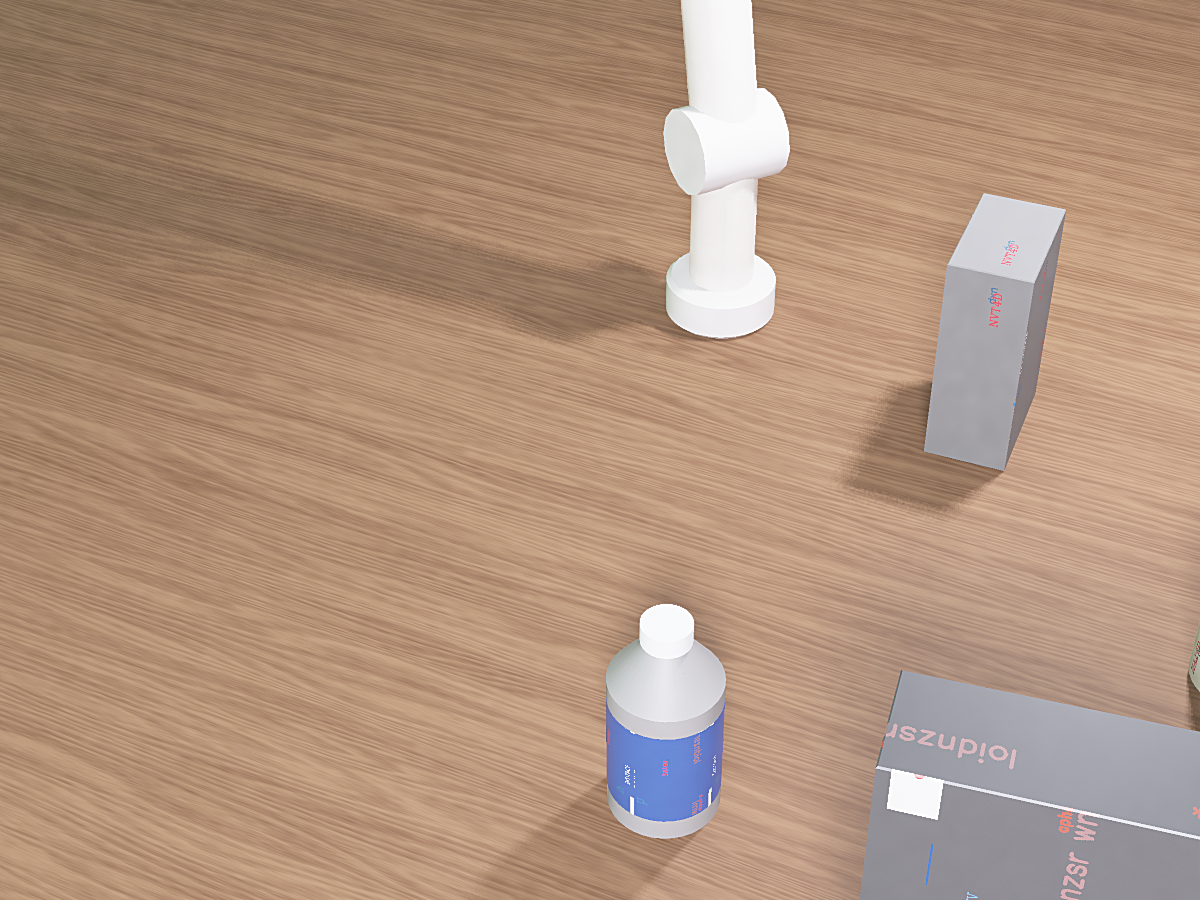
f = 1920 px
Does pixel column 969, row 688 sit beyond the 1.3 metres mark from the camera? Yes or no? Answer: No
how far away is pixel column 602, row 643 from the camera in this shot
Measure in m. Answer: 1.2 metres
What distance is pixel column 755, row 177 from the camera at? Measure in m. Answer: 1.5 metres
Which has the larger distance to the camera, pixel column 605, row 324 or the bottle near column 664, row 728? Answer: Pixel column 605, row 324
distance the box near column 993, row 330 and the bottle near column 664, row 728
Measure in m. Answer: 0.4 metres
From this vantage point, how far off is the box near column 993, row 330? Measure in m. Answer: 1.3 metres
